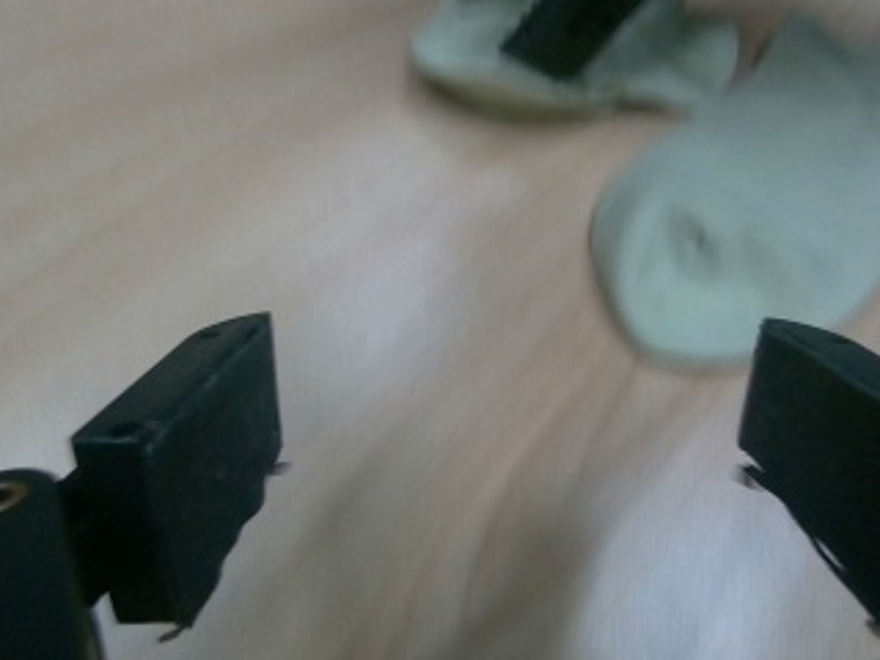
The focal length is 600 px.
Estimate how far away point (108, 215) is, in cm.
14.9
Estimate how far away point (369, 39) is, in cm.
20.0
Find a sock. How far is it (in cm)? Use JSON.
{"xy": [757, 218], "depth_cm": 17.7}
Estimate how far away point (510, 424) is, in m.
0.133
